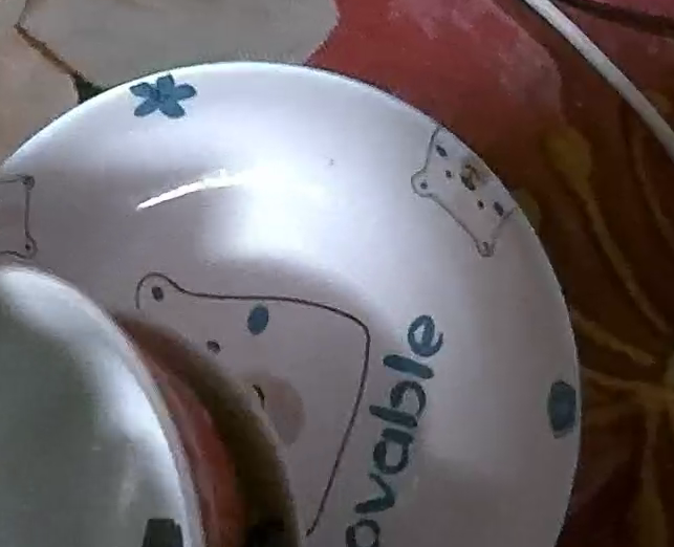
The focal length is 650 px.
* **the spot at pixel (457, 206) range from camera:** 6 in
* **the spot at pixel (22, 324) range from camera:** 5 in
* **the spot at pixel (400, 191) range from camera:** 7 in
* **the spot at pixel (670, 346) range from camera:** 8 in
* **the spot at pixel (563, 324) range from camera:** 5 in
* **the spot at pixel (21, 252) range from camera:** 7 in
